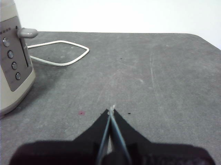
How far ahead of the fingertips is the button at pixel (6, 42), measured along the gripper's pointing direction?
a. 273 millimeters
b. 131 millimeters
b. 131 millimeters
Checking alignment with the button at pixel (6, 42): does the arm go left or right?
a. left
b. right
a. left
